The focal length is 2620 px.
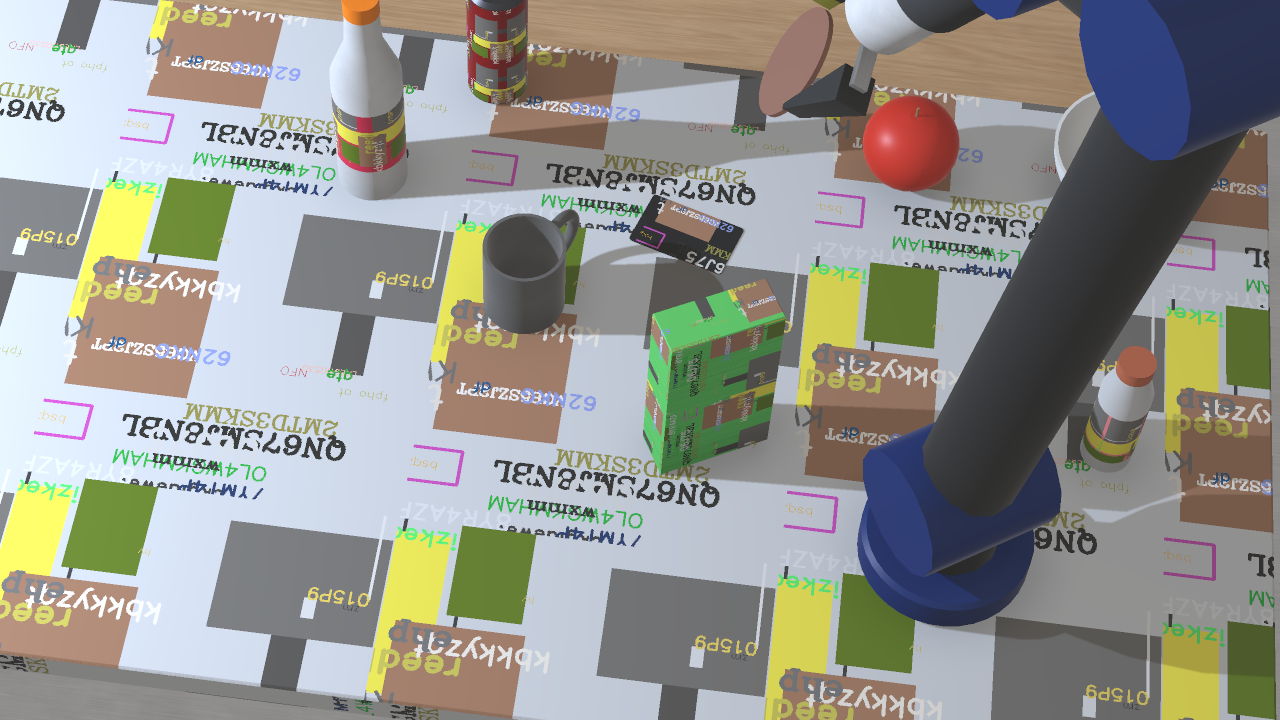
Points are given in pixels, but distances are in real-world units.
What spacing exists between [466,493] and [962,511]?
0.411m

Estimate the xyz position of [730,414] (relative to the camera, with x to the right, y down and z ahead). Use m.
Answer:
(0.072, 0.043, 2.088)

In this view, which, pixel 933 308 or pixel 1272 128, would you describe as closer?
pixel 933 308

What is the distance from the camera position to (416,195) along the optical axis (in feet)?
7.443

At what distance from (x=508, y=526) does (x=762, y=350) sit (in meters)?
0.254

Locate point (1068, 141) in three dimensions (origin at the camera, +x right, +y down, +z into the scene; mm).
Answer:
(375, -191, 2291)

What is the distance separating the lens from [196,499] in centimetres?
209.5

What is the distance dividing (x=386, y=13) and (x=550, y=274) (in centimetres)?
62.8

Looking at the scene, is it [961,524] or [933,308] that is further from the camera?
[933,308]

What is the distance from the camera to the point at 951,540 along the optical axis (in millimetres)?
1956

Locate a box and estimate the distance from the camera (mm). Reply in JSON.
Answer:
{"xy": [712, 375], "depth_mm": 2025}

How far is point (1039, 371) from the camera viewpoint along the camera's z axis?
173.2 cm

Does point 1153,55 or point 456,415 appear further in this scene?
point 456,415

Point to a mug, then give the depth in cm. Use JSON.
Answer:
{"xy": [526, 270], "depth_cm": 222.5}

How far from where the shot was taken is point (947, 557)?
6.457 ft

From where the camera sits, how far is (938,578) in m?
2.043

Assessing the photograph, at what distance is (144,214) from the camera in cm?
224.6

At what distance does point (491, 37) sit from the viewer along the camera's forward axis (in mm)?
2247

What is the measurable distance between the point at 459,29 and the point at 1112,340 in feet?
3.712
